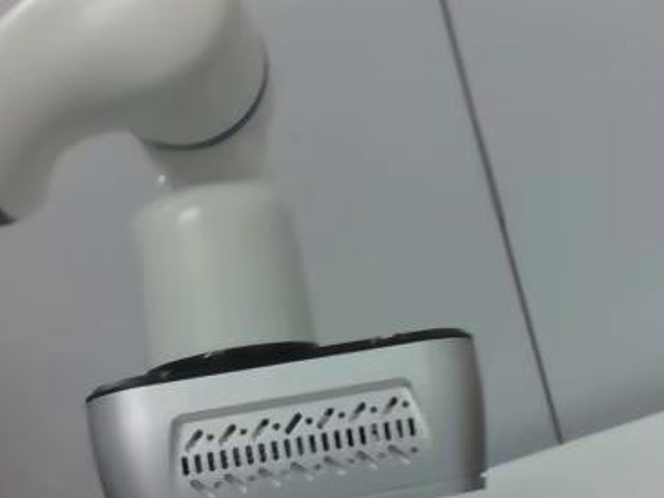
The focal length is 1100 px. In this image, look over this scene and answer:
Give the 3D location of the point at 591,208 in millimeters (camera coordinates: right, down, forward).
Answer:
(180, -28, 763)

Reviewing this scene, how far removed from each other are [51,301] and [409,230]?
0.806ft

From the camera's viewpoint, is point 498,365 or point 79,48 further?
point 498,365

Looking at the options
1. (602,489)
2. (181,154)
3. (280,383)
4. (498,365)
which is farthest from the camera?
(498,365)

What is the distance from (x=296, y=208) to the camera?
0.750 meters

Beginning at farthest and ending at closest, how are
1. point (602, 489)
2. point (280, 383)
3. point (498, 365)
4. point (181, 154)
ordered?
point (498, 365)
point (602, 489)
point (181, 154)
point (280, 383)

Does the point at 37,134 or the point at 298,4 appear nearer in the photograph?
the point at 37,134

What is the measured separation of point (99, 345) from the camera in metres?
0.764

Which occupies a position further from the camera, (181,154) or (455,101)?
(455,101)

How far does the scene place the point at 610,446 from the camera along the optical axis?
2.387ft

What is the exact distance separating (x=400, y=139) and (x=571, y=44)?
128mm

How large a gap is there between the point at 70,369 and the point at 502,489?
1.002 ft

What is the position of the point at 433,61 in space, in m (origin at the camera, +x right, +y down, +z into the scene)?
(0.066, -0.122, 0.731)

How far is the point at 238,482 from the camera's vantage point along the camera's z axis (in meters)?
0.311

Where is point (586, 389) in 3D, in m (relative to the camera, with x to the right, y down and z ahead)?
(0.186, 0.102, 0.795)

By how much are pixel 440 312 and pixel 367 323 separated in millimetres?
52

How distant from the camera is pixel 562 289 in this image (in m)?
0.776

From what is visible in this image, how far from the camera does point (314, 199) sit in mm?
749

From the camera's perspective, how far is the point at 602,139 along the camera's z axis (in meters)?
0.752

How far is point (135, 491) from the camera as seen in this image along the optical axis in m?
0.315

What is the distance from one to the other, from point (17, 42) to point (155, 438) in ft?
0.420

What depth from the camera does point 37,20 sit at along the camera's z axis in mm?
345
